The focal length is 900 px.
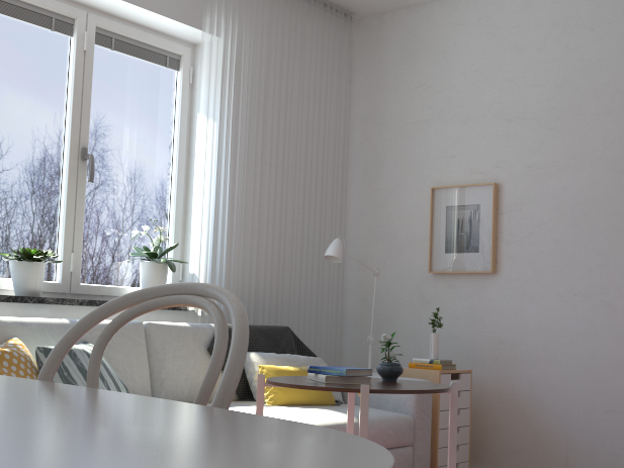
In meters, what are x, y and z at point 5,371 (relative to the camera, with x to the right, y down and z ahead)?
(-1.10, 0.49, 3.22)

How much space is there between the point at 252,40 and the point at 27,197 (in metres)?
1.60

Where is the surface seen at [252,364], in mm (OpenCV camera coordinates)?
(-298, 653, 4478)

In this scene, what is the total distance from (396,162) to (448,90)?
0.55 metres

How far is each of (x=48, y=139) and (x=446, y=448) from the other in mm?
2591

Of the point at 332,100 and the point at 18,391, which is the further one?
the point at 332,100

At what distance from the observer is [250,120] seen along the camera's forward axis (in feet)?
16.8

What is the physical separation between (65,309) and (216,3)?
188 cm

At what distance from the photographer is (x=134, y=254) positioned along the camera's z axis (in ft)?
15.7

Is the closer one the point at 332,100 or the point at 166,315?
the point at 166,315

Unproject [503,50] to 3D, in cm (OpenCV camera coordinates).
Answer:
(113, -108, 530)

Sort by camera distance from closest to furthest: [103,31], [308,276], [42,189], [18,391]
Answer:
[18,391] < [42,189] < [103,31] < [308,276]

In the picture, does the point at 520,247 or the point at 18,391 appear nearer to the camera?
the point at 18,391

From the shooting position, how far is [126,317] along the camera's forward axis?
134cm

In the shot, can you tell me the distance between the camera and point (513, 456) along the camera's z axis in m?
4.99

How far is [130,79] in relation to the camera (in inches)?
193

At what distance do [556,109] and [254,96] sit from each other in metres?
1.71

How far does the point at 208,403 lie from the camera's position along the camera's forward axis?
4282 millimetres

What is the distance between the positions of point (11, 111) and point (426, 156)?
248cm

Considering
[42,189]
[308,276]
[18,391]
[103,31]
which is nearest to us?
[18,391]

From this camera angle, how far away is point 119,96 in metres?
4.84

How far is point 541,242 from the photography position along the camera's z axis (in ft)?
16.5

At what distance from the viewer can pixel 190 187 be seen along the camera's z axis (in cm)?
512
